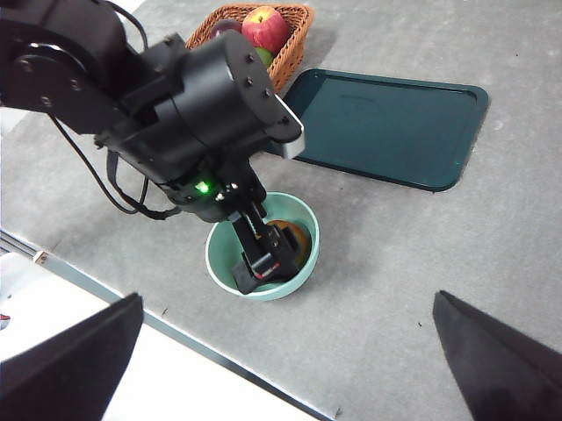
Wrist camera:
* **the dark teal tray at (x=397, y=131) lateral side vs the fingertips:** Right
